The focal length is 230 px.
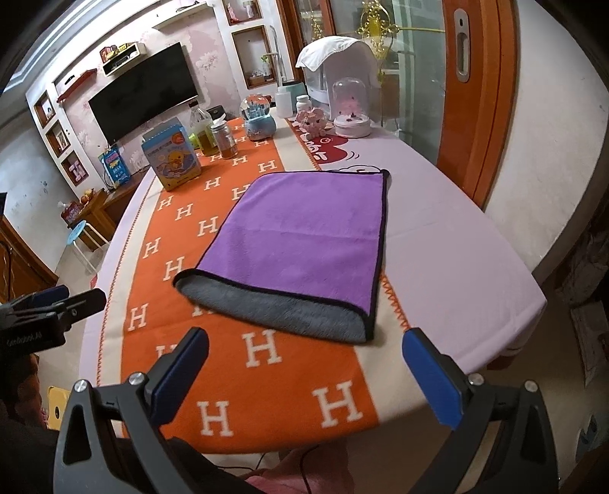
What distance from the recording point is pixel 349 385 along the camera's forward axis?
228 millimetres

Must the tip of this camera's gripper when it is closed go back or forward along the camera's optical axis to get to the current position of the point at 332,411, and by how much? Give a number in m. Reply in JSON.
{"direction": "forward", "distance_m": 0.083}

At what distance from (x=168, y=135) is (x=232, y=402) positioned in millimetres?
621

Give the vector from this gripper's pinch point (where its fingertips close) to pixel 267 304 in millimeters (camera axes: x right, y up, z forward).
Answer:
(-51, -18, 162)

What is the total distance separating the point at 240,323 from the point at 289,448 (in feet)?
0.57

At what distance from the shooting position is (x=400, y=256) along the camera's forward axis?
0.32m

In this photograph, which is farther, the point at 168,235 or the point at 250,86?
the point at 250,86

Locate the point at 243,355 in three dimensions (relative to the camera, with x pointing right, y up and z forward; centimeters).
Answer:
(-7.9, -11.8, 26.9)

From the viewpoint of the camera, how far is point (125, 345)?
297 millimetres

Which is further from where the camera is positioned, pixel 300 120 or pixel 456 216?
pixel 300 120

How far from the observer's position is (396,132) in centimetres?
77.0

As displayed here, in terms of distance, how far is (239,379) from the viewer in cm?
24.9

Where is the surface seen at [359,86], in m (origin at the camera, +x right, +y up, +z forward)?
(0.144, 0.466, 0.480)

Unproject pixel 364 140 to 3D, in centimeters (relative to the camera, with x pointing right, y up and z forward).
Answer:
(16.1, 33.1, 56.1)

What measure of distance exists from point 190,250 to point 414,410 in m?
0.44

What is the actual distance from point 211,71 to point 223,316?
7.513 ft

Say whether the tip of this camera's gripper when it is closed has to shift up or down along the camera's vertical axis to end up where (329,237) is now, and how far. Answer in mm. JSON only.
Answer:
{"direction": "up", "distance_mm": 73}

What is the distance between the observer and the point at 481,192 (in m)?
0.34

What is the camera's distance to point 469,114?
29.9 centimetres

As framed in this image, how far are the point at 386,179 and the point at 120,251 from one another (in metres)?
0.66

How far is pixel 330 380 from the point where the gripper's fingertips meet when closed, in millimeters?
146

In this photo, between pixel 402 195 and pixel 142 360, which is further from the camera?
pixel 402 195

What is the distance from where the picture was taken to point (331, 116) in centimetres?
64.8

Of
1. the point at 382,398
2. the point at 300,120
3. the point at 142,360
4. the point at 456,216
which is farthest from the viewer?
the point at 300,120

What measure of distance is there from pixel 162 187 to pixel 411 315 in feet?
2.45

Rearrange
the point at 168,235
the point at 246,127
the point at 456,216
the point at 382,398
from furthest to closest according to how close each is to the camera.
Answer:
the point at 246,127
the point at 168,235
the point at 456,216
the point at 382,398

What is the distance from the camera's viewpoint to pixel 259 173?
526mm
